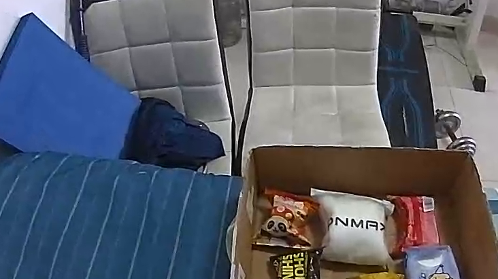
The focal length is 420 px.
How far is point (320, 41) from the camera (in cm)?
126.6
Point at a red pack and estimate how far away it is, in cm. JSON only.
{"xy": [416, 219], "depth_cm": 56.9}
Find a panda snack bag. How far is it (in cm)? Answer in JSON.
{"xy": [287, 221], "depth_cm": 57.7}
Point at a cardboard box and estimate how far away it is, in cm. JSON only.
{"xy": [473, 212], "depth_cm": 52.7}
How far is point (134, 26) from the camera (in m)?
1.034
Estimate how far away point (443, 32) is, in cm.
233.7
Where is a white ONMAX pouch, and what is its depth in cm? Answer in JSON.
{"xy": [355, 229], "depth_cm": 54.8}
